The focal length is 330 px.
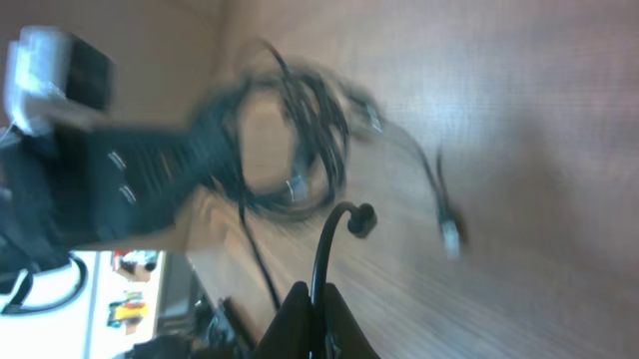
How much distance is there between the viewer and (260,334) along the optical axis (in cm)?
48.6

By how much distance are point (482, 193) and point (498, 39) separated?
0.108 m

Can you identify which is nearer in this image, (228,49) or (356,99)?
(356,99)

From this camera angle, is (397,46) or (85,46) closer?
(85,46)

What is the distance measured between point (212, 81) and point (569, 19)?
84.0 centimetres

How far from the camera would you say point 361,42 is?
0.352 m

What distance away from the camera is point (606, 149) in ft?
0.554

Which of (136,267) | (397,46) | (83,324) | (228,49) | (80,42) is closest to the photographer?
(80,42)

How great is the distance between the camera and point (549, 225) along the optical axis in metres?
0.187

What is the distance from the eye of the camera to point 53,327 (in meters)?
2.020

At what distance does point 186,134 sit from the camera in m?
0.194

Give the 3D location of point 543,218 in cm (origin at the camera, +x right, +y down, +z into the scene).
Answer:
(13.4, 2.4, 19.0)

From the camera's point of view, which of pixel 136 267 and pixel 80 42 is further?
pixel 136 267

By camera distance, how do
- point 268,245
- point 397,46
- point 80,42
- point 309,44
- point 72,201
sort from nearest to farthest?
point 72,201, point 80,42, point 397,46, point 309,44, point 268,245

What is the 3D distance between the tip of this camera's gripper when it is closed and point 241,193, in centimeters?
12.2

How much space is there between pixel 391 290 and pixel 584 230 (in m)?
0.151

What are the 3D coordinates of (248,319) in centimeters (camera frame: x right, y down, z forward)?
(-11.2, 23.2, 53.0)

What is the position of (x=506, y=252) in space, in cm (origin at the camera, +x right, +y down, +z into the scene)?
(12.2, 4.7, 20.5)

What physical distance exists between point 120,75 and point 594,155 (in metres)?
0.919

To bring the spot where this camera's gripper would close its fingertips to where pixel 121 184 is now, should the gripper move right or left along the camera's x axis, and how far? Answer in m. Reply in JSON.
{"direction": "left", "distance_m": 0.109}

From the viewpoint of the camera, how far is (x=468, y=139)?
0.771 ft

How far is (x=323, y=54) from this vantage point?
415 mm

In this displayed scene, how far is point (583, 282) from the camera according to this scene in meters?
0.171

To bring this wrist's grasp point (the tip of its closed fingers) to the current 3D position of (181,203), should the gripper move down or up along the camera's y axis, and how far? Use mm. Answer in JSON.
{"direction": "up", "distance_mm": 19}

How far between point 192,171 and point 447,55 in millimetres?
212

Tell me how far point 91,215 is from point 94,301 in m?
2.376

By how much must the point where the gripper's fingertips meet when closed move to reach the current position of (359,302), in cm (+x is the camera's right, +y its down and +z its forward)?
(4.3, 8.5, 21.8)
